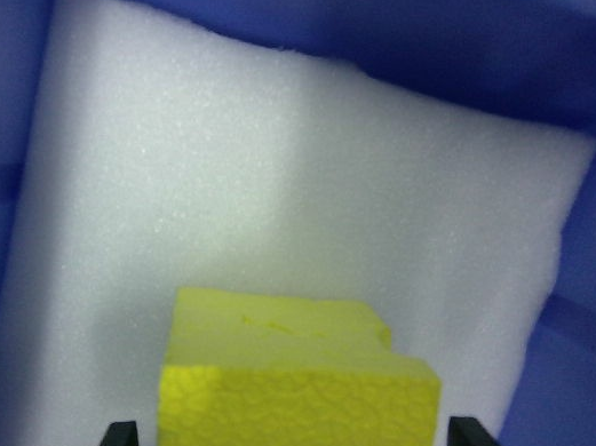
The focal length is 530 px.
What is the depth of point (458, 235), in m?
0.169
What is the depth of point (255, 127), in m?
0.159
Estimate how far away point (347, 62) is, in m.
0.158
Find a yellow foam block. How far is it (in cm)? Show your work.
Pixel: (292, 414)
Edges: (160, 402), (436, 411)
Size in pixels = √((436 − 160)² + (411 − 402)²) = 276 px
True size ≈ 5.7 cm
Depth = focal length × true size ÷ size in pixels = 530 × 5.7 ÷ 276 = 10.9 cm
